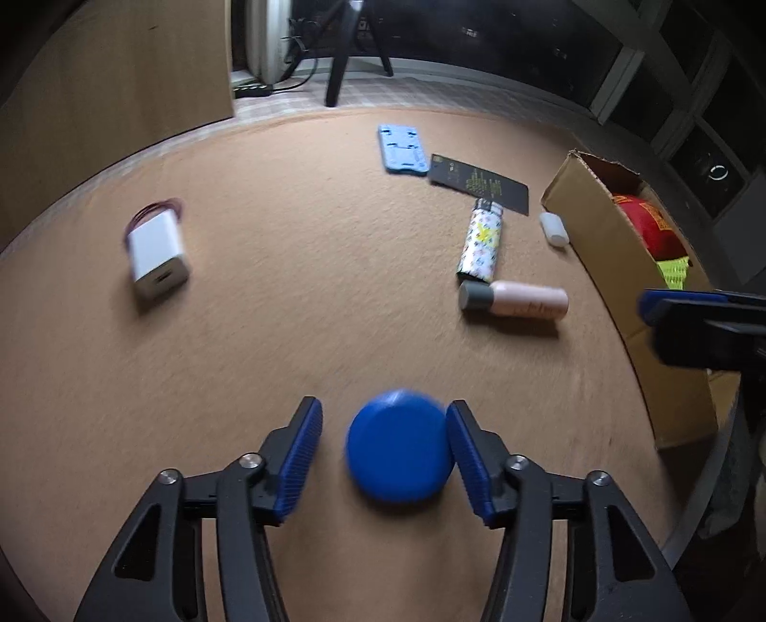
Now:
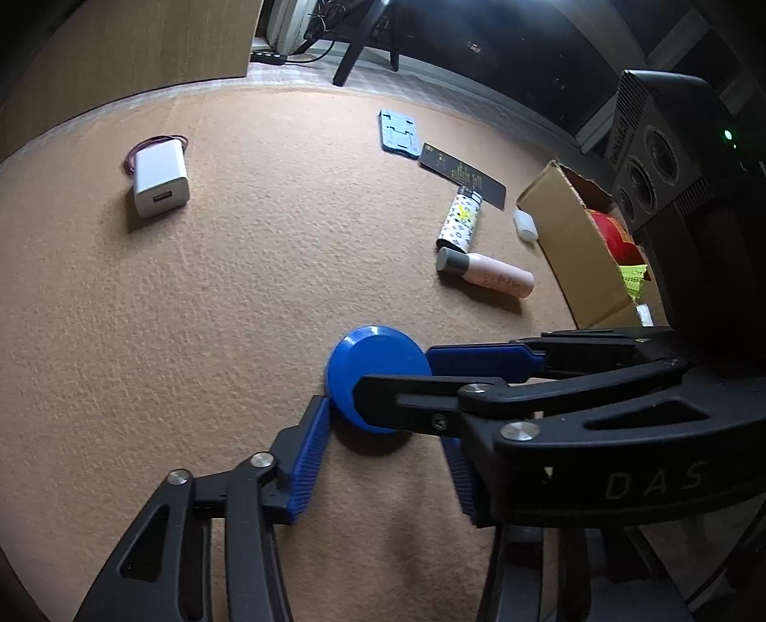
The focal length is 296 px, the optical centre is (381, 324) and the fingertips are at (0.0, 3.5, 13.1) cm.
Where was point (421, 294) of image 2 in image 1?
[444, 341]
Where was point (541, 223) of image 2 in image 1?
[571, 224]
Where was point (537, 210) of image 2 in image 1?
[564, 210]
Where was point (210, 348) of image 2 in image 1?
[234, 429]
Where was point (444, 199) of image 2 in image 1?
[461, 218]
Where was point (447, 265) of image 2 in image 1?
[470, 302]
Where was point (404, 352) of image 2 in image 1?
[422, 421]
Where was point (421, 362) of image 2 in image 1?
[439, 428]
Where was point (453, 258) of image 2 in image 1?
[475, 293]
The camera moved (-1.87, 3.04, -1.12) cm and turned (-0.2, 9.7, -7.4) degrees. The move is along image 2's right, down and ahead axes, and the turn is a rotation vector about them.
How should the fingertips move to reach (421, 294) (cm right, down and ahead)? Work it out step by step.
Same point in image 1: (444, 341)
Lens distortion: small
Corrected for the turn = (444, 341) rotated by (0.2, -9.7, 7.4) degrees = (391, 344)
Parallax in y = 344 − 294 = 50 px
Pixels from centre = 344 − 324 = 20 px
Depth = (focal length × move down − pixels from centre × move ahead) ÷ parallax = (296 × 3.04 − 20 × (-1.12)) ÷ 50 = (899.84 − (-22.4)) ÷ 50 = 922.24 ÷ 50 = 18.4 cm
Right of the camera = (x − centre x) × depth ÷ focal length = (421 − 381) × 18.4 ÷ 296 = 2.5 cm
Down from the camera = (y − centre y) × depth ÷ focal length = (294 − 324) × 18.4 ÷ 296 = -1.9 cm
From the fingertips = (right, down, depth) − fingertips = (2.5, -1.9, 18.4) − (0.0, 3.5, 13.1) = (2.5, -5.4, 5.3) cm
Between the fingers? no
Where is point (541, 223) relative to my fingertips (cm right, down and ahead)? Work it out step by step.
Same point in image 1: (571, 224)
Lens distortion: too large to triangulate
Depth ≈ 25.7 cm
Right of the camera ≈ 16.3 cm
Down from the camera ≈ -10.3 cm
From the fingertips = (right, down, depth) − fingertips = (16.3, -10.3, 25.7) − (0.0, 3.5, 13.1) = (16.3, -13.8, 12.6) cm
Between the fingers? no
